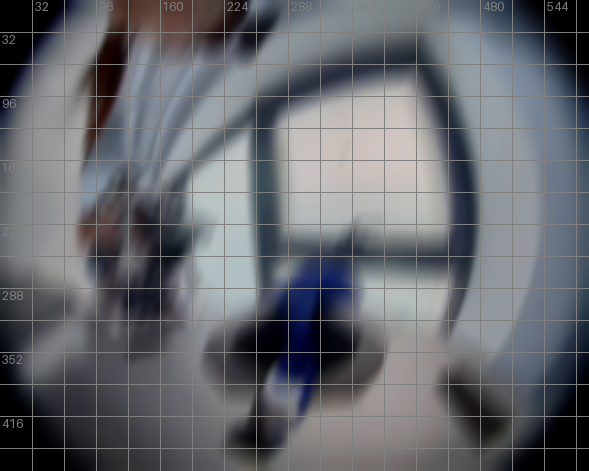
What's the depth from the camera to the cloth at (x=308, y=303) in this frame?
3.3 inches
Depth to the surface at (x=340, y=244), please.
21.8 inches
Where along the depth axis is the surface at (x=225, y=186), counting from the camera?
40.9 inches
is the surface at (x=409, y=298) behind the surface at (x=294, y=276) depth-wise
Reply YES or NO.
YES
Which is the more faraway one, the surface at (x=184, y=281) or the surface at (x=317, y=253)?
The surface at (x=184, y=281)
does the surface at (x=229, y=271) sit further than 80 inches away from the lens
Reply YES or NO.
NO
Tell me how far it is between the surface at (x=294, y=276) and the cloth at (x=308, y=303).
0.8 inches
